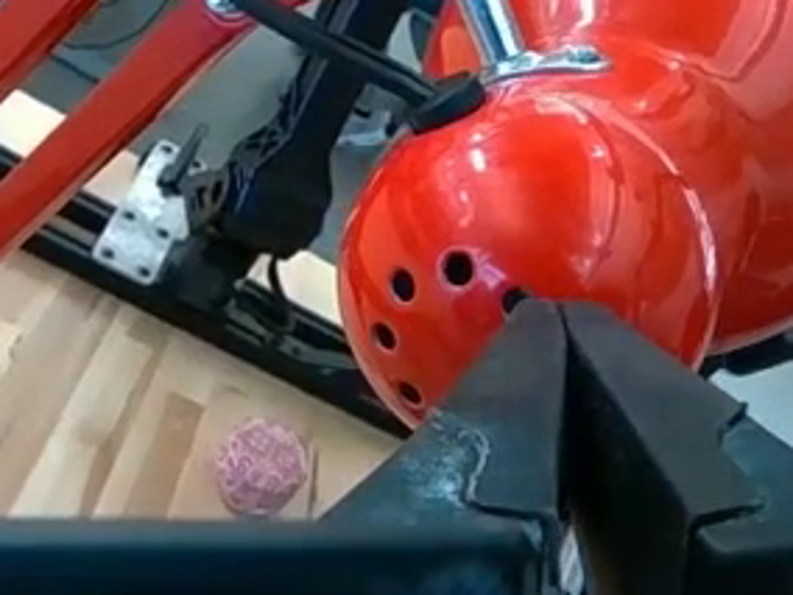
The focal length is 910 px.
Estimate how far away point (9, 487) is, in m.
0.53
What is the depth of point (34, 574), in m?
0.03
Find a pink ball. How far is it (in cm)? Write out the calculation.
Location: (261, 462)
Endpoints: (216, 467), (305, 467)
Apparent span = 305 - 216 = 89 px
Actual span: about 6.0 cm
Distance from the camera = focal length * actual span / apparent span = 910 * 6.0 / 89 = 61.3 cm
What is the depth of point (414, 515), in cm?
5.9
